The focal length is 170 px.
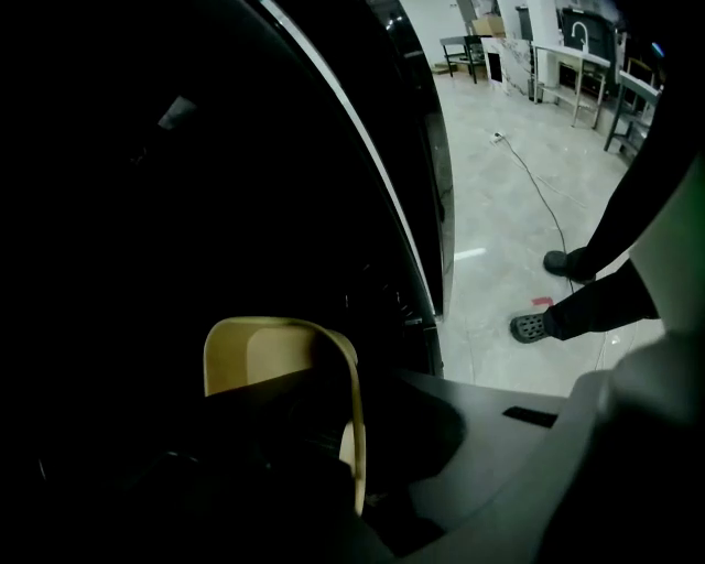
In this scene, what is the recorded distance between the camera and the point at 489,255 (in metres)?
0.731

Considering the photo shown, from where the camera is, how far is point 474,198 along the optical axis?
2.802 ft

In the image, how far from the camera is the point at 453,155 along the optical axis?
1.031m

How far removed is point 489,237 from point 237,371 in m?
1.113

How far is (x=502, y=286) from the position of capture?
0.660m

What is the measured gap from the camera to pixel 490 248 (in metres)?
0.737

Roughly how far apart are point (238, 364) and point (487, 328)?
0.916 meters

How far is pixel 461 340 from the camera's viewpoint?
0.689m

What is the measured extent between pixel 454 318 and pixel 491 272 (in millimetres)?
312

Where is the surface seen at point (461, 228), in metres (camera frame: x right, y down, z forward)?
(0.625, -0.308, 0.847)

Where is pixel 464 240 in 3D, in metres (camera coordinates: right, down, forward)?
(0.621, -0.229, 0.820)

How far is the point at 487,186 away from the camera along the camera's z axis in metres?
0.828

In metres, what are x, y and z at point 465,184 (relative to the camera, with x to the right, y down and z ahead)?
(0.760, -0.661, 0.911)

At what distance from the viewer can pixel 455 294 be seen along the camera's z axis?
0.766 metres

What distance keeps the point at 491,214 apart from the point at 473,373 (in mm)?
883

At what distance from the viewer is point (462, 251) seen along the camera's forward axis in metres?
0.809

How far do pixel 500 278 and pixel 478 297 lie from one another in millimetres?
160
